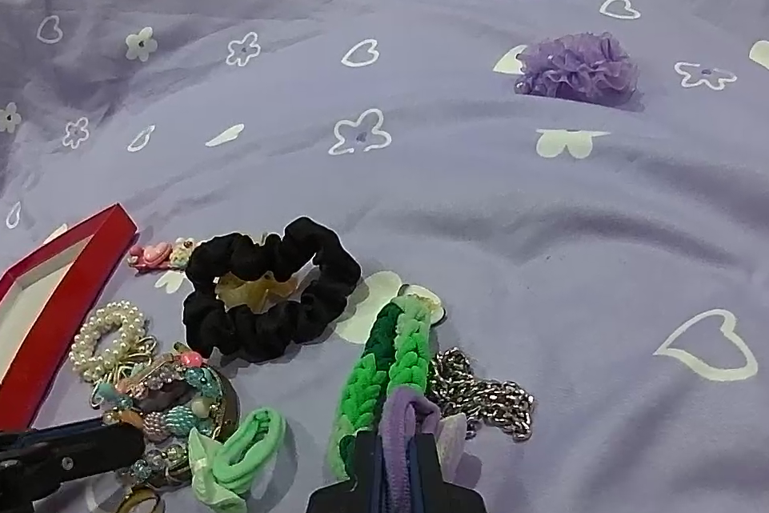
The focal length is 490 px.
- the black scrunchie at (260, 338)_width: 5.0 centimetres
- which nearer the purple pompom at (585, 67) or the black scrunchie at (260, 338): The black scrunchie
